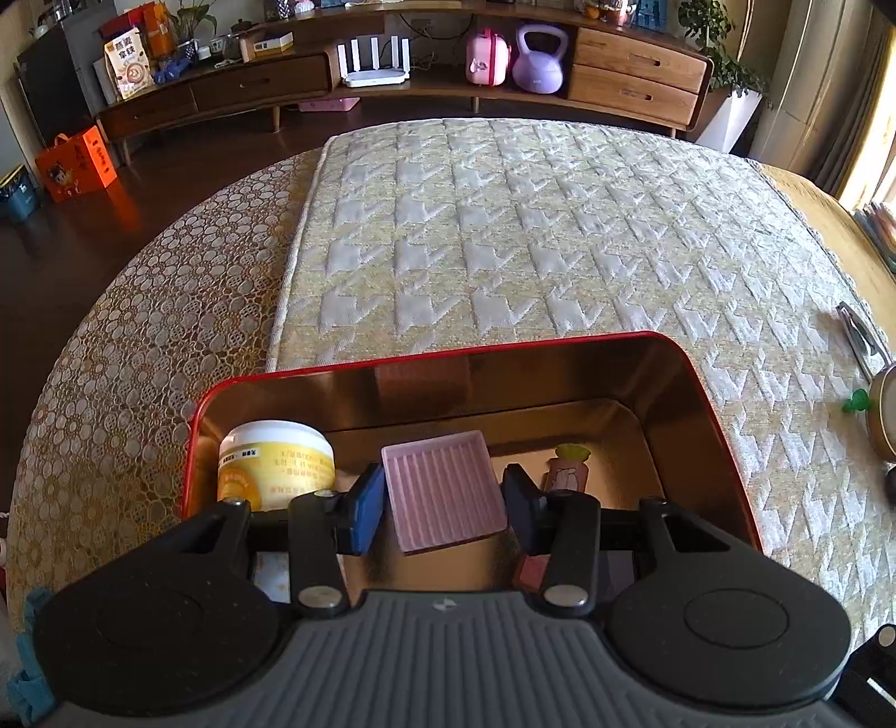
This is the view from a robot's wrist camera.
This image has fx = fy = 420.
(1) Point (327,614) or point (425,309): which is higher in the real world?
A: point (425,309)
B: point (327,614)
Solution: B
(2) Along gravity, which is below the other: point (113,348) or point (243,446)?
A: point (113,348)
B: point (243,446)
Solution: A
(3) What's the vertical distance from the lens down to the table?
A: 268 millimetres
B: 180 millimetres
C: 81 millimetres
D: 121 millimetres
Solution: B
